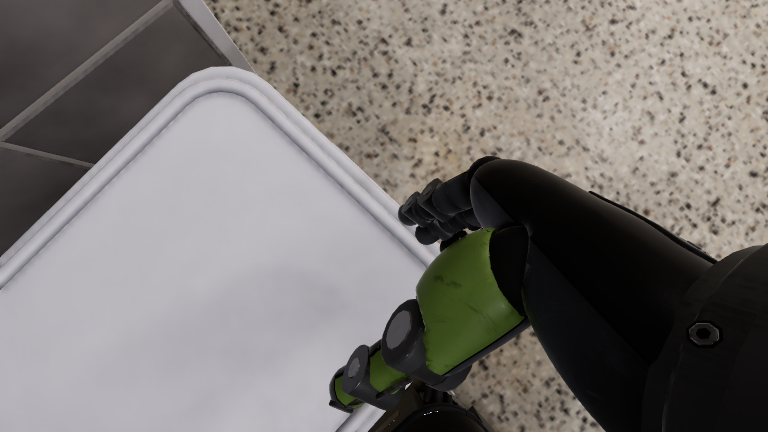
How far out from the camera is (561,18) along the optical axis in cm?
91.2

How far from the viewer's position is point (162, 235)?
27.7cm

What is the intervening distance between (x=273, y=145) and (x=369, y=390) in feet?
0.738

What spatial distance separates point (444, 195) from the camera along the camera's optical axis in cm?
15.5

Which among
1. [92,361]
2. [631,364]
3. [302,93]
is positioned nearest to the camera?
[631,364]

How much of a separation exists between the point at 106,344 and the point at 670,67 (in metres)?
1.315

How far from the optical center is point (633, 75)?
35.90 inches

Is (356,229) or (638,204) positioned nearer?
(356,229)

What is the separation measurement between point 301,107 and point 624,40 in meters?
0.908

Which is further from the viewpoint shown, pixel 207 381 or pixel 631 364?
pixel 207 381

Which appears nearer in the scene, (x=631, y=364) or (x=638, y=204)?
(x=631, y=364)

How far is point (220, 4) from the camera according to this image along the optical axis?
34.71 inches

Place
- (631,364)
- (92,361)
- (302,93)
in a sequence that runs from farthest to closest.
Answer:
(302,93) → (92,361) → (631,364)

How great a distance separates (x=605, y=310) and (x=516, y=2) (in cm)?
109.4

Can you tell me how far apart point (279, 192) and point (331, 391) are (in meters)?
0.186

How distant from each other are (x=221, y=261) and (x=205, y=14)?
262mm

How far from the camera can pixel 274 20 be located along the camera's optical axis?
885 millimetres

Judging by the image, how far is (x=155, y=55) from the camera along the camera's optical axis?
342 mm

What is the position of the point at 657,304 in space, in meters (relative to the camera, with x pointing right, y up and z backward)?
(0.045, -0.014, -0.054)

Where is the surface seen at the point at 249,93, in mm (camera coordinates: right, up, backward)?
(-114, 104, -279)

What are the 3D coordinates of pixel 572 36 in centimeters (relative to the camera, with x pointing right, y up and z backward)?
(52.0, 49.5, -91.1)

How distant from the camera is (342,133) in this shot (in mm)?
876

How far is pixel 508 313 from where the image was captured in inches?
3.30
